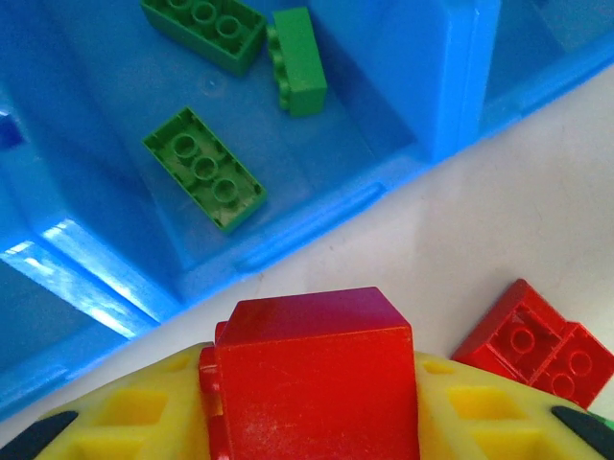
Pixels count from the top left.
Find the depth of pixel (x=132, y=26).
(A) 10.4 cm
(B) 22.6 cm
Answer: (B) 22.6 cm
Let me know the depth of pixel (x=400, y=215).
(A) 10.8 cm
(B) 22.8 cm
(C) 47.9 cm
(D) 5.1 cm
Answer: (B) 22.8 cm
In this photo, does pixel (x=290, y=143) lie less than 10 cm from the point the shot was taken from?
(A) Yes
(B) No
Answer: (B) No
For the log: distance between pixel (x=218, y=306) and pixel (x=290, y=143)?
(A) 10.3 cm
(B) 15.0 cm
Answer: (A) 10.3 cm
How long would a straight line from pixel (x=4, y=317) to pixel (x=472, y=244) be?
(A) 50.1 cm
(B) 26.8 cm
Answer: (B) 26.8 cm
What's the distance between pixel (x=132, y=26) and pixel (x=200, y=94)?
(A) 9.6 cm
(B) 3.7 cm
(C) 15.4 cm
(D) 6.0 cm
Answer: (D) 6.0 cm
